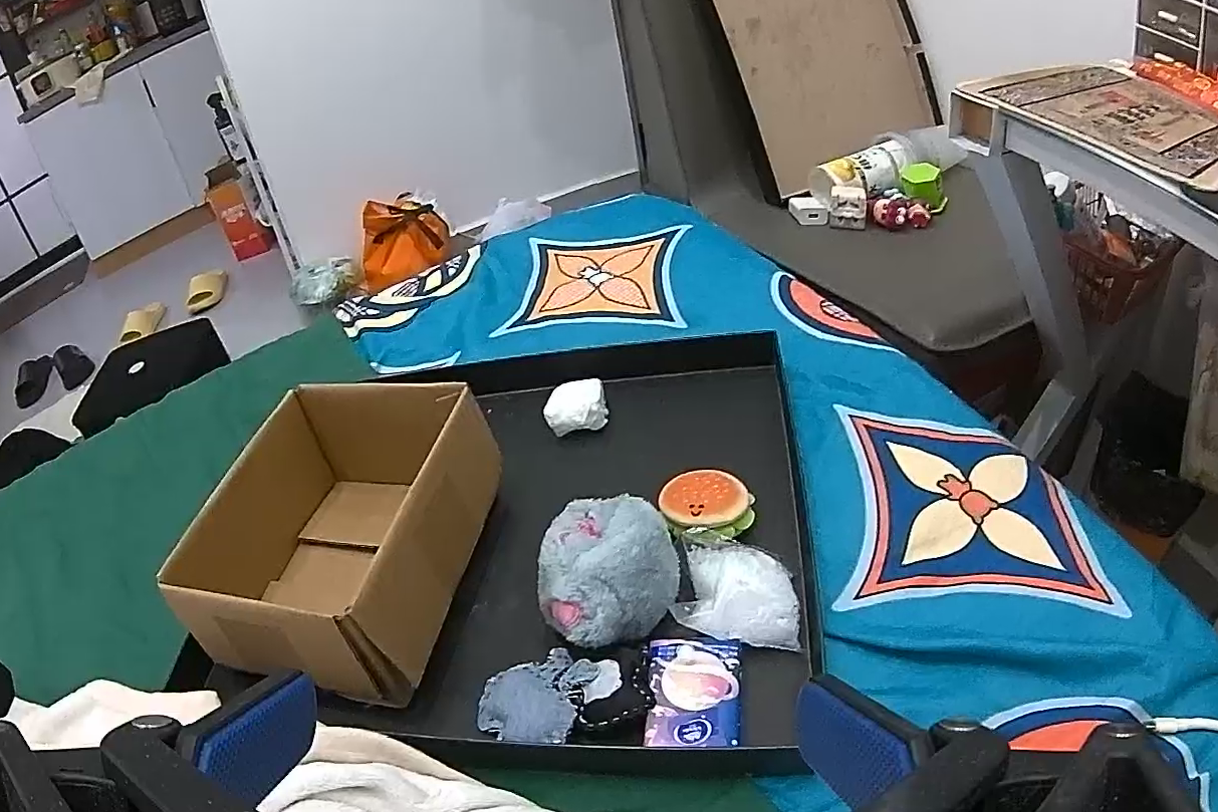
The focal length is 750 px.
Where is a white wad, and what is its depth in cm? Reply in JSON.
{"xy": [576, 408], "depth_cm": 54.5}
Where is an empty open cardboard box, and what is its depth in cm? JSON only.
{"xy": [343, 538], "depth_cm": 52.5}
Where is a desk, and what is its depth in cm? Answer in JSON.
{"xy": [1040, 153], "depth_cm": 36.6}
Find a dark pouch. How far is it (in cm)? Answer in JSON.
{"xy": [615, 699], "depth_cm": 37.9}
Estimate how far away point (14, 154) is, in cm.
225.7
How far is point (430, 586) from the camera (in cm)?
43.0
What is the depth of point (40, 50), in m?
2.002
